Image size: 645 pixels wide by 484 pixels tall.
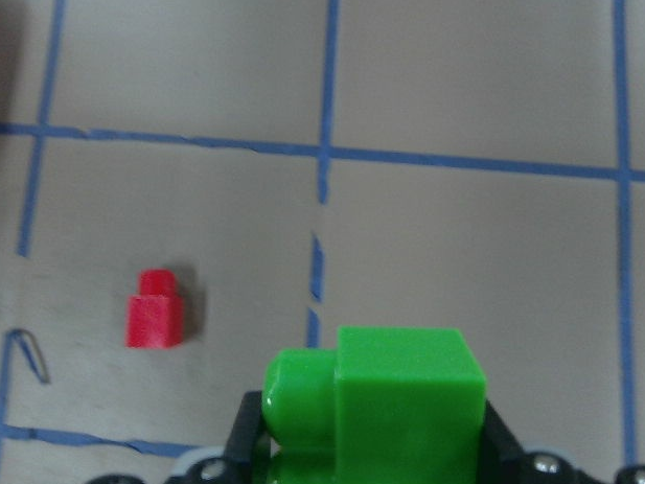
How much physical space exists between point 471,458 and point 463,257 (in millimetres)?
267

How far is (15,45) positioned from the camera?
41.6 cm

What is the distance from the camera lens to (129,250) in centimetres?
38.9

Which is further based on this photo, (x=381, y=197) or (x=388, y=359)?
(x=381, y=197)

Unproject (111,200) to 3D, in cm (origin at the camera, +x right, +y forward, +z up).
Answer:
(-17.1, 39.5, 3.4)

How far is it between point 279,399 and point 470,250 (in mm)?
283

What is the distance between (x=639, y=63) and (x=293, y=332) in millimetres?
351

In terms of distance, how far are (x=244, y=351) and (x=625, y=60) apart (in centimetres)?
38.3

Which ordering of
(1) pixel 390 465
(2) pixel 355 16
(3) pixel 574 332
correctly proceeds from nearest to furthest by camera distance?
(1) pixel 390 465 → (3) pixel 574 332 → (2) pixel 355 16

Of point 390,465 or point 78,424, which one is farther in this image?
point 78,424

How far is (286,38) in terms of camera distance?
15.90 inches

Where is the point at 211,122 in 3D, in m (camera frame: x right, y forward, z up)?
(-0.091, 0.398, 0.098)

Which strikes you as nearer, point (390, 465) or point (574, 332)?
point (390, 465)

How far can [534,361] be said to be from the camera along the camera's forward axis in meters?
0.363

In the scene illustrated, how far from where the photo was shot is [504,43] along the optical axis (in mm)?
394

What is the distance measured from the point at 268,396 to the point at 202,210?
11.13 inches

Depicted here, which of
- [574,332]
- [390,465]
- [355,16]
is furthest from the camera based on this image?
[355,16]

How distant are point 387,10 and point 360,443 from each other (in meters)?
0.375

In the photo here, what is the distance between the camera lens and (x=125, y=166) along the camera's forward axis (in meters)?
0.398

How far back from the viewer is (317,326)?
374 mm

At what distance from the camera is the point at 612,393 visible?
0.357 metres

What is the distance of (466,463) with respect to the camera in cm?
12.1

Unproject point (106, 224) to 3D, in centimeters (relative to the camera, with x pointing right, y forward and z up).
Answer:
(-17.4, 39.2, 1.4)
